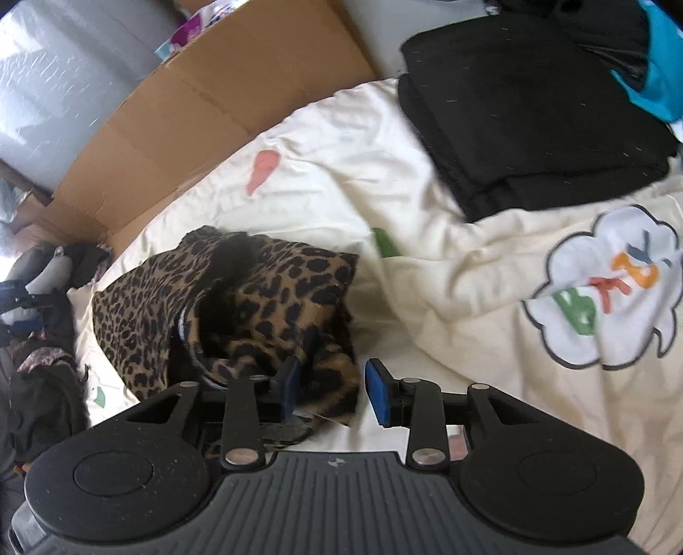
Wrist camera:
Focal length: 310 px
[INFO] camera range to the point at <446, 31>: 29.6 cm.
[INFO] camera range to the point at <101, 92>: 36.9 cm.
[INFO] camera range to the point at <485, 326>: 20.9 cm.
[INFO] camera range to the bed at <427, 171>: 27.3 cm.
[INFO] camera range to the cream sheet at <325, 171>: 33.3 cm.
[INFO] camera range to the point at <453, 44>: 28.0 cm.
